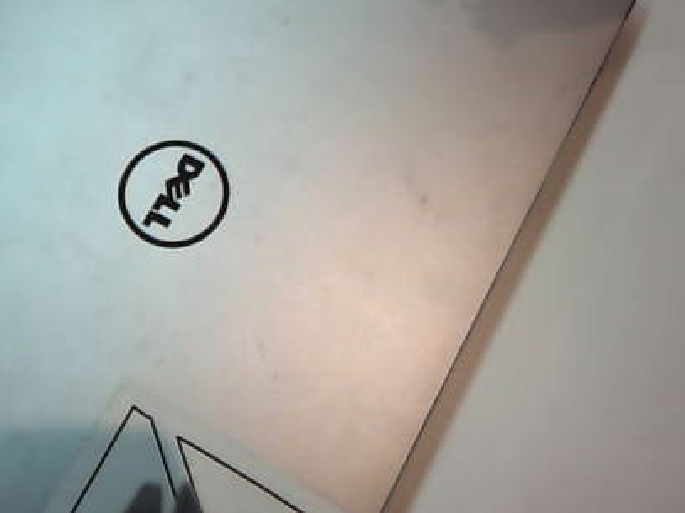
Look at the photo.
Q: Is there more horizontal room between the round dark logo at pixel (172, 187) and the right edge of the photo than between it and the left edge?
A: yes
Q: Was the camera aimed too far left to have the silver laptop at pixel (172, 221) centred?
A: no
